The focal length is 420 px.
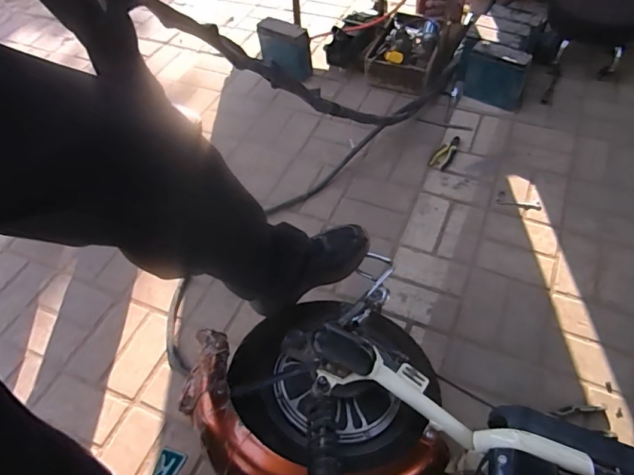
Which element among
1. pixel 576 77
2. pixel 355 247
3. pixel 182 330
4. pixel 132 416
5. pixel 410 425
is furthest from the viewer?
pixel 576 77

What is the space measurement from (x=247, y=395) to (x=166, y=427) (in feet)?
1.24

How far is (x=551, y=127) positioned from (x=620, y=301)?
1.979 feet

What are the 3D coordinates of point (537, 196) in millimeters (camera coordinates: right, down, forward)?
(614, -114, 1124)

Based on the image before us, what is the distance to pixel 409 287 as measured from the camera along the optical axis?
101.6 centimetres

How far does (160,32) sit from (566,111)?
1522 mm

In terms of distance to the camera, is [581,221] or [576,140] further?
[576,140]

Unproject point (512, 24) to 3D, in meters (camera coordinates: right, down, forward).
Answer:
(0.633, -0.686, 1.314)

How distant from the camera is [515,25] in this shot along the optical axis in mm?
1312

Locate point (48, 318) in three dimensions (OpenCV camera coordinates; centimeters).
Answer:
(-64.3, 19.6, 108.9)

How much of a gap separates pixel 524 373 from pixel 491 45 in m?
0.97

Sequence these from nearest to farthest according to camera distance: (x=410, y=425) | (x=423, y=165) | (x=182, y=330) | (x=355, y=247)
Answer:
(x=410, y=425), (x=355, y=247), (x=182, y=330), (x=423, y=165)

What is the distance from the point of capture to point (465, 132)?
128.2 cm

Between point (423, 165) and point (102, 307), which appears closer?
point (102, 307)

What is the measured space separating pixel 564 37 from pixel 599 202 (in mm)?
618

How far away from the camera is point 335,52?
1.46 m

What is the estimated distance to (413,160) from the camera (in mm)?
1225

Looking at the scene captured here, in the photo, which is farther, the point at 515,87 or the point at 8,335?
the point at 515,87

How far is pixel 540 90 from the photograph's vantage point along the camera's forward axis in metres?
1.41

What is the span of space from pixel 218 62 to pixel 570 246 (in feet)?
4.53

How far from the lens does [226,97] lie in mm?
1592

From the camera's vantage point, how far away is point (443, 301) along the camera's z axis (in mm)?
984

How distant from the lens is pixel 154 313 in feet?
3.46
